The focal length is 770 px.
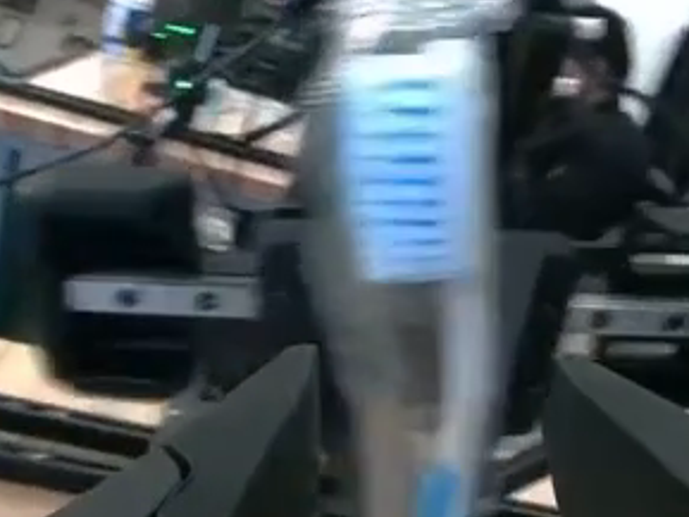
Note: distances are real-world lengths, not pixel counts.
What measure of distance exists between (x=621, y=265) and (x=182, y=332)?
11.9 centimetres

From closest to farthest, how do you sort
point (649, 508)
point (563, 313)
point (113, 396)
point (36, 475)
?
1. point (649, 508)
2. point (563, 313)
3. point (113, 396)
4. point (36, 475)

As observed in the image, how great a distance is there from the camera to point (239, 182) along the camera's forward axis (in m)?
1.526

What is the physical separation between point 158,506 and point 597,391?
5.2 centimetres

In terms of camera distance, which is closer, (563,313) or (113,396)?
(563,313)

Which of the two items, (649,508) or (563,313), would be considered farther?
(563,313)

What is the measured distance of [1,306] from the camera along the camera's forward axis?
1902 mm

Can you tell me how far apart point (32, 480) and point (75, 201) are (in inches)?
17.22

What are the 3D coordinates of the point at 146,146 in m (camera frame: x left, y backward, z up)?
(0.397, -1.567, 0.226)

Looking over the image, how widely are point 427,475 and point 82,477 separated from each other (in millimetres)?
496

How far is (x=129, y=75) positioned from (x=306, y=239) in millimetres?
1974

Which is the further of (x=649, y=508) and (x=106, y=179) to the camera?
(x=106, y=179)

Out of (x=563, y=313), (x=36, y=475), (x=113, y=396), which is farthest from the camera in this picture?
(x=36, y=475)

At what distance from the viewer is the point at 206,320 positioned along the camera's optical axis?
0.664 ft

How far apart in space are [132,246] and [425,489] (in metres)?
0.104

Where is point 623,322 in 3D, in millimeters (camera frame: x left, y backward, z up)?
(-75, -206, -17)

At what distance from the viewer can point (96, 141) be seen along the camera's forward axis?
1517 mm

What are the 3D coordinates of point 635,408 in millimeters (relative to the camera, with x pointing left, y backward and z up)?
(-32, -85, -17)

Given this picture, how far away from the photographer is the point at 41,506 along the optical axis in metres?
0.534

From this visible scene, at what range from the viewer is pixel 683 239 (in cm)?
19.8

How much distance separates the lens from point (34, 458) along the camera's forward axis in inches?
21.92

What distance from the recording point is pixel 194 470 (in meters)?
0.071

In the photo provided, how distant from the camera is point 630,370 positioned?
0.222m
